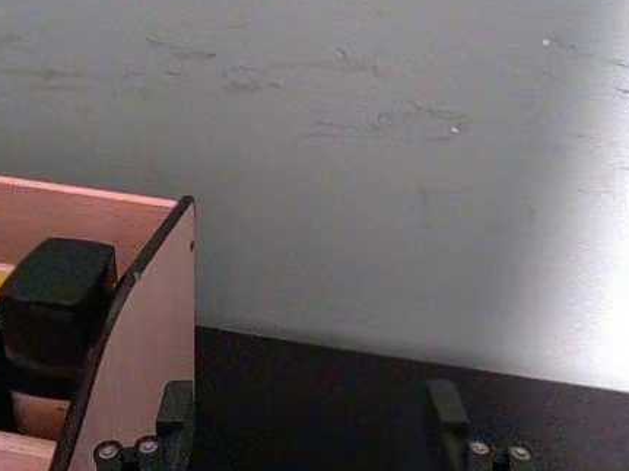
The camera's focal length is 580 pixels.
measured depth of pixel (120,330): 190 millimetres
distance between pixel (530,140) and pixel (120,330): 246 millimetres
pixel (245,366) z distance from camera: 363 millimetres
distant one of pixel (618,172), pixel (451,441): pixel (618,172)
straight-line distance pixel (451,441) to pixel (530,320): 256 millimetres
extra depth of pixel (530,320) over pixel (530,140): 53 millimetres
